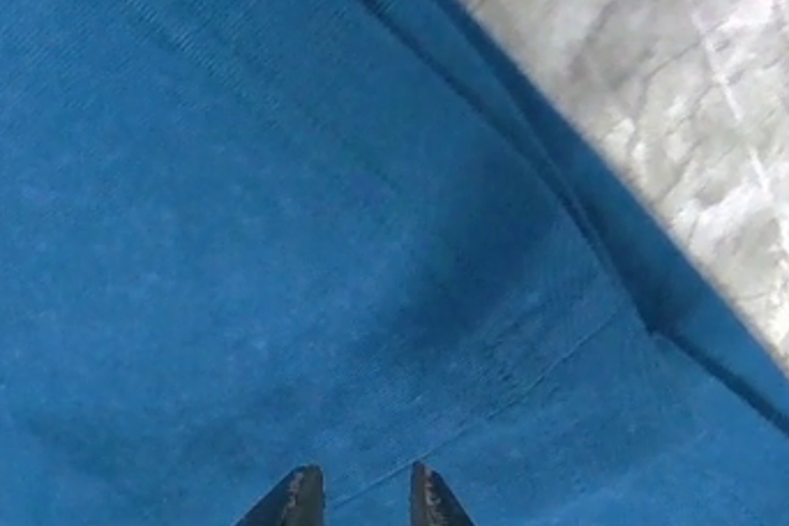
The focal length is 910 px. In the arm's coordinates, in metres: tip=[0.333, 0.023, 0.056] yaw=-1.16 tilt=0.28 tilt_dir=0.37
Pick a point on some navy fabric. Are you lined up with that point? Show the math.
Navy fabric: pixel (197, 211)
Where the gripper would land: (370, 359)
Gap right in the image ≈ -0.031 m
Gap up in the image ≈ 0.033 m
Image right, in the arm's axes = (cos(yaw), sin(yaw)) = (cos(-1.16), sin(-1.16)) = (0.399, -0.917)
Image up, in the arm's axes = (-sin(yaw), cos(yaw)) = (0.917, 0.399)
Move = gap right * image right + gap up * image up = -0.031 * (0.399, -0.917) + 0.033 * (0.917, 0.399) = (0.018, 0.042) m
Target = tip + move = (0.333, 0.023) + (0.018, 0.042) = (0.351, 0.065) m
Length of the move = sqrt(0.018^2 + 0.042^2) = 0.046 m
Lined up (within 0.02 m)? 0.046 >= 0.02, so no
